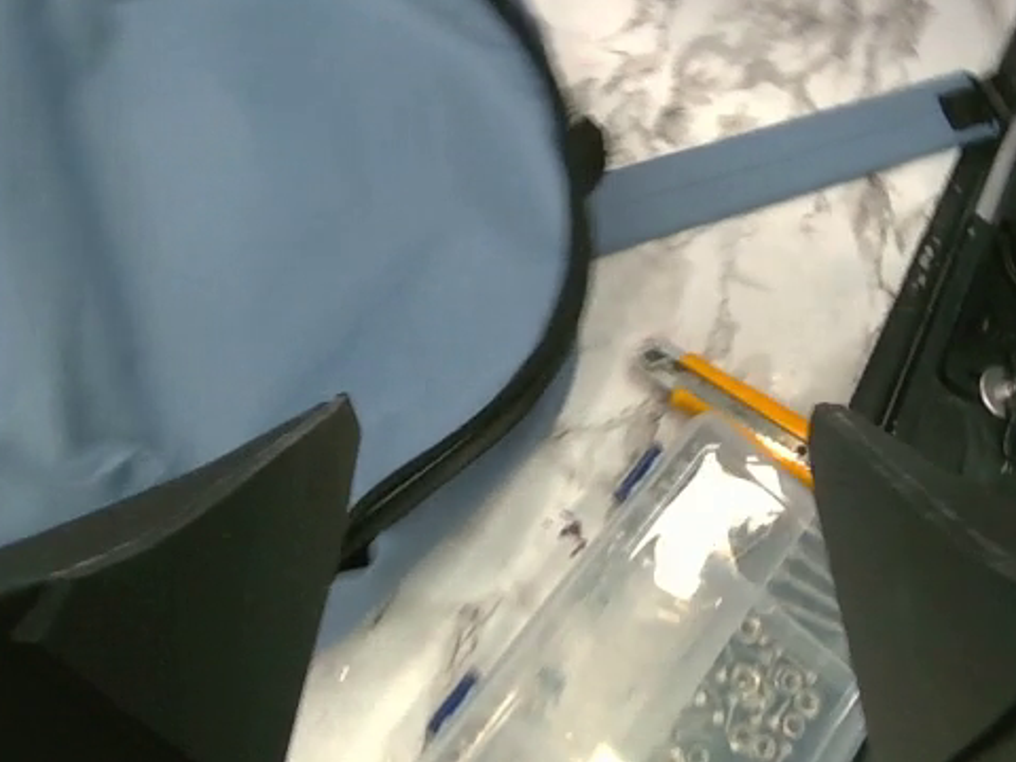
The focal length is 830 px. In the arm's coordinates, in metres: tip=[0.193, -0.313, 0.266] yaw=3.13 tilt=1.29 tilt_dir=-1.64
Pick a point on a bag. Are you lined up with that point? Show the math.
Bag: at (269, 166)
Going straight down, the gripper lands at: (502, 577)
Offset right in the picture ≈ -0.103 m
Offset up in the picture ≈ 0.141 m
Picture right, in the arm's axes = (cos(yaw), sin(yaw)) = (cos(3.13), sin(3.13)) = (-1.000, 0.012)
Picture up, in the arm's axes = (-sin(yaw), cos(yaw)) = (-0.012, -1.000)
Move = offset right × picture right + offset up × picture up = -0.103 × (-1.000, 0.012) + 0.141 × (-0.012, -1.000) = (0.101, -0.142) m
New position = tip + move = (0.193, -0.313) + (0.101, -0.142) = (0.294, -0.455) m
Length of the move = √(0.101² + (-0.142)²) = 0.174 m
Lined up (within 0.02 m)? 0.174 ≥ 0.02, so no
